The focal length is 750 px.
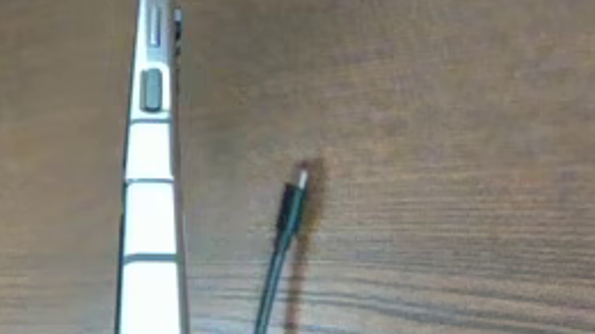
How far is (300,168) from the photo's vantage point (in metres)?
0.293

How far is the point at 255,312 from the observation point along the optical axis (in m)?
0.309

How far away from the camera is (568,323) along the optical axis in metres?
0.243

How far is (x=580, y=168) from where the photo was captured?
239 mm

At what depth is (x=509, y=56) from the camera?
0.248m

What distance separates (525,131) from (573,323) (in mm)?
60

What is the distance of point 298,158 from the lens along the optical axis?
11.55 inches

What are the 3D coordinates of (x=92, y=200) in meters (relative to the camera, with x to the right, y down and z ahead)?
(-0.103, 0.017, 0.362)

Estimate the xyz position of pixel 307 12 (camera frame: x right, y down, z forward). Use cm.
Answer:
(0.3, -5.9, 28.9)

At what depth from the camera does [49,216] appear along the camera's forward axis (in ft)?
1.254

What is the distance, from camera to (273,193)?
0.301m

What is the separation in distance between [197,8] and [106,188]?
10.1 centimetres

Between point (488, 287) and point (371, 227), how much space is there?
45 millimetres

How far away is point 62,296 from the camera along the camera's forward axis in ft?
1.242

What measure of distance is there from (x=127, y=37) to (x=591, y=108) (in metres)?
0.203

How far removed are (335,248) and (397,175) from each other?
0.038 metres

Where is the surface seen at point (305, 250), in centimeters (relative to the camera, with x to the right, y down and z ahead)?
(0.2, 3.2, 29.4)
